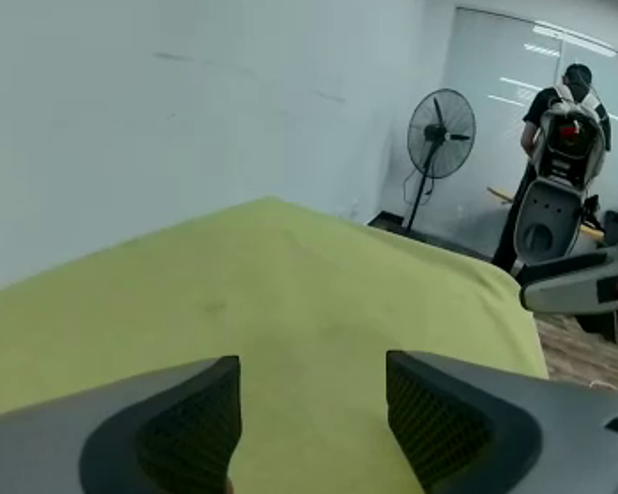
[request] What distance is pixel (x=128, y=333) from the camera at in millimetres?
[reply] 237 mm
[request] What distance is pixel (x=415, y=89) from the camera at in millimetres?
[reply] 2202 mm
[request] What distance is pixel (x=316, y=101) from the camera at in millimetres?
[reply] 982 mm
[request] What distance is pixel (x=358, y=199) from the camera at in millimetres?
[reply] 1929 mm
